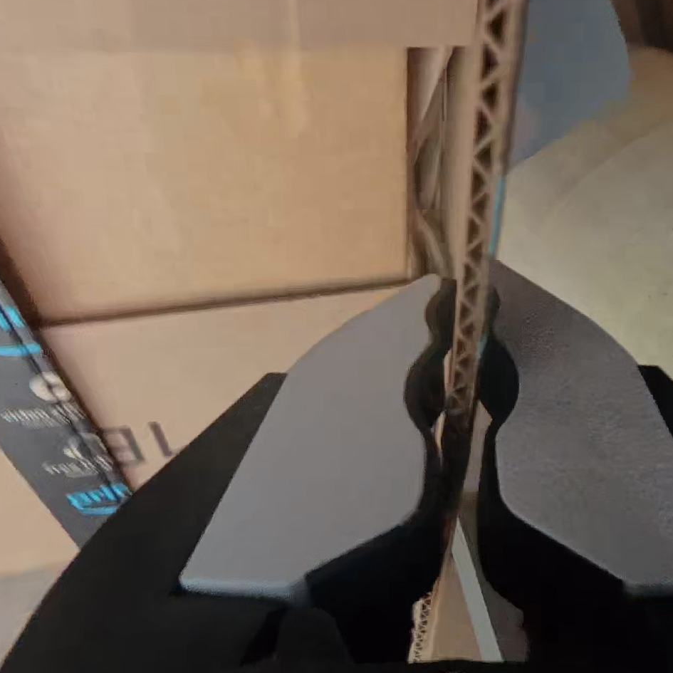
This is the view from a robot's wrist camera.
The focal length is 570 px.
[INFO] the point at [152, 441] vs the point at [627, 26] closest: point at [152, 441]
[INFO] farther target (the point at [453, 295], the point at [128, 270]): point at [128, 270]
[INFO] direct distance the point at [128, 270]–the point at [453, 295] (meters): 0.178
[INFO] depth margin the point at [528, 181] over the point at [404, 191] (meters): 0.498
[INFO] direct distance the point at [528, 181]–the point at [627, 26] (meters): 0.552
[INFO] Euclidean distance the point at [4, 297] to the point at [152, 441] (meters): 0.092
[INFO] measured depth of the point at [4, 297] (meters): 0.241
